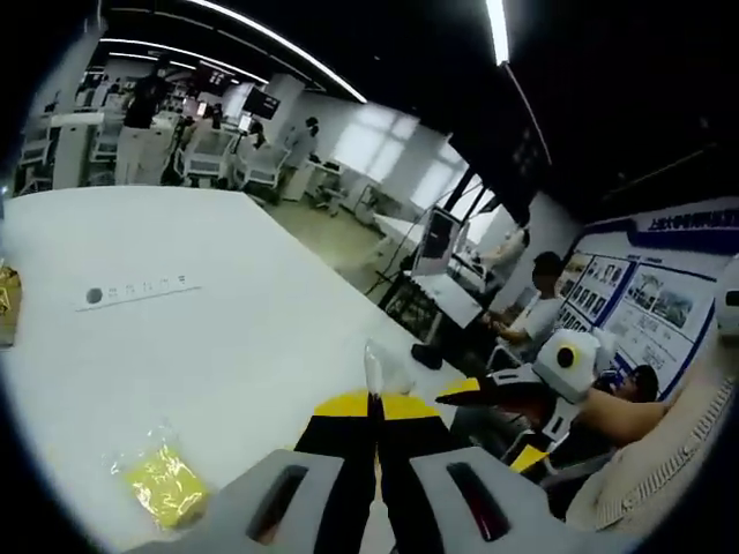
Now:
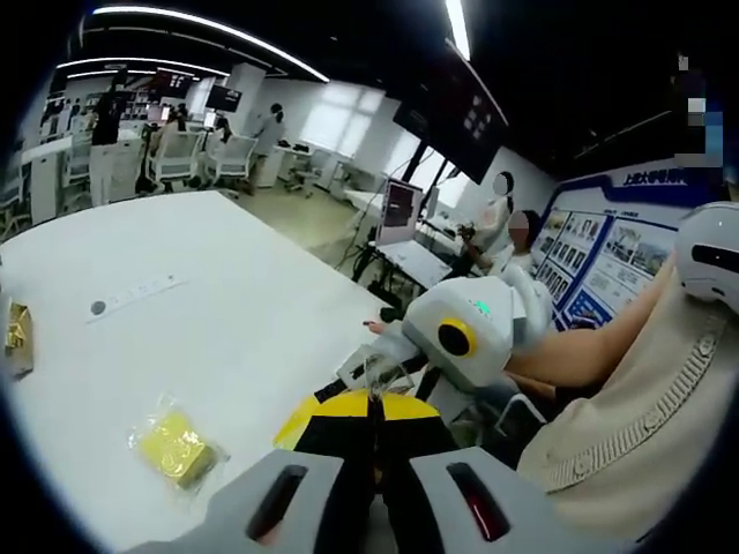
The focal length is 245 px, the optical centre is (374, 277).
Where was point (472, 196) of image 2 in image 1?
[495, 232]
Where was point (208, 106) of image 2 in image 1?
[244, 109]
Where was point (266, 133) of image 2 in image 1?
[299, 145]
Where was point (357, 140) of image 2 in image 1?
[388, 165]
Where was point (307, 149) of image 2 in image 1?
[337, 168]
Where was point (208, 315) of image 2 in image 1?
[220, 330]
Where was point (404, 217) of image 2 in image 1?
[441, 249]
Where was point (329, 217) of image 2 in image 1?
[353, 240]
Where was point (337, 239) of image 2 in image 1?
[361, 263]
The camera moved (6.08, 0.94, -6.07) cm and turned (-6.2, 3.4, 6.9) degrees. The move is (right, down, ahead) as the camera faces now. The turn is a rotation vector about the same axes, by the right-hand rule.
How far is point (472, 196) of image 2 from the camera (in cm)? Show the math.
In image 1: (495, 232)
Lens distortion: too large to triangulate
Estimated depth: about 415.0 cm
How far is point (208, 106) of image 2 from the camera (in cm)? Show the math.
In image 1: (244, 109)
Lens distortion: too large to triangulate
Estimated depth: about 209.8 cm
